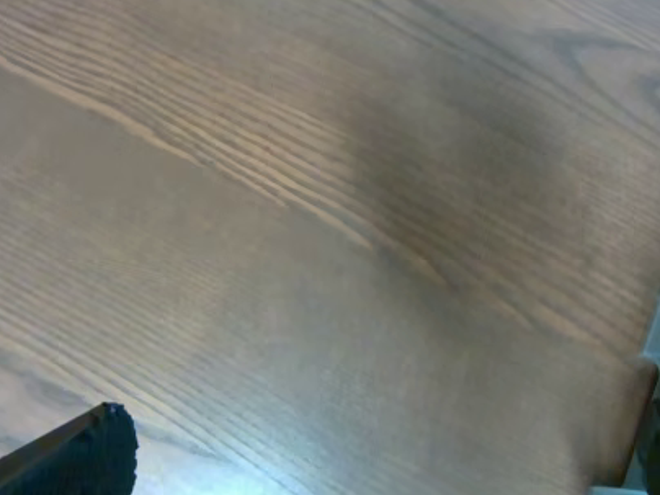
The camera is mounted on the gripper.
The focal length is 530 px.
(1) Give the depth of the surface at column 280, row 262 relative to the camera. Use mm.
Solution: ~410 mm
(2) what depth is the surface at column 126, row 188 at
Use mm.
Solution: ~427 mm
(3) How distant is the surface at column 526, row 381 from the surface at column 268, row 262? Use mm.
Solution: ~214 mm
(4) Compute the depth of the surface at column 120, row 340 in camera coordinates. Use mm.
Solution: ~396 mm
